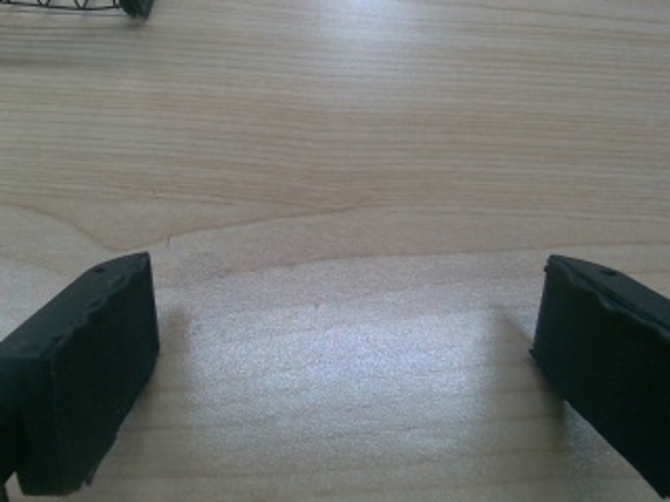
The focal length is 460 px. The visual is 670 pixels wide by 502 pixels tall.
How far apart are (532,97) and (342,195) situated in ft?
0.253

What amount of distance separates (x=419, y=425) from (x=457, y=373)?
0.052 feet

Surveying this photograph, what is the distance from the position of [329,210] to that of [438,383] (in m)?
0.055

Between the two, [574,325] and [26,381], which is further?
[574,325]

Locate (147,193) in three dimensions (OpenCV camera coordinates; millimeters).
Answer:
(-55, -17, 129)

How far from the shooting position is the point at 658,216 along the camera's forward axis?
0.446 ft

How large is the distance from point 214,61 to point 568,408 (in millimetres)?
149

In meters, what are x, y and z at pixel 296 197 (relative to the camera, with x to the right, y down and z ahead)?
(-0.011, -0.016, 0.132)

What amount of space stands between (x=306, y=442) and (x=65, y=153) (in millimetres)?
111

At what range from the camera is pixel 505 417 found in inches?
4.19

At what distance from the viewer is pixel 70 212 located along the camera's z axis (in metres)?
0.125

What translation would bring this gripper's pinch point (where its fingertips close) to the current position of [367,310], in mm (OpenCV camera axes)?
(6, 9, 4)

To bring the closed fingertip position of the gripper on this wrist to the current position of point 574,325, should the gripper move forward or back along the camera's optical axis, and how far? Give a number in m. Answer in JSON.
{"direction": "back", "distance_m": 0.029}

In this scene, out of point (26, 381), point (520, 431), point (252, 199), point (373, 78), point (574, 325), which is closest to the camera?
point (26, 381)

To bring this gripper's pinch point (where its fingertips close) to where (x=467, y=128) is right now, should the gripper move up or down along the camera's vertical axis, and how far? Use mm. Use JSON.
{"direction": "up", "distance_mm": 46}

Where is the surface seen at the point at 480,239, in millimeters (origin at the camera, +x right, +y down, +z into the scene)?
(40, -3, 129)

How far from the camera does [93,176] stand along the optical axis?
0.430 feet

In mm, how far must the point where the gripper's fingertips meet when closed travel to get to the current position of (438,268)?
28

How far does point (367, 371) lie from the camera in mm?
110

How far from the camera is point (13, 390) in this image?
5.5 centimetres

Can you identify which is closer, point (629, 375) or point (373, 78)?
point (629, 375)

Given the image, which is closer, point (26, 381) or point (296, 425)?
point (26, 381)

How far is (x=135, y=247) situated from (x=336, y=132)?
70 mm

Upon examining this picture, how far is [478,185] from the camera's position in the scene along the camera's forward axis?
0.138 meters

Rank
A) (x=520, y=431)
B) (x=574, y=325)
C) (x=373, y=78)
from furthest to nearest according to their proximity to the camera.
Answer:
(x=373, y=78)
(x=520, y=431)
(x=574, y=325)

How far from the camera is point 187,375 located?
4.18 inches

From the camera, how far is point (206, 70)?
15.4 centimetres
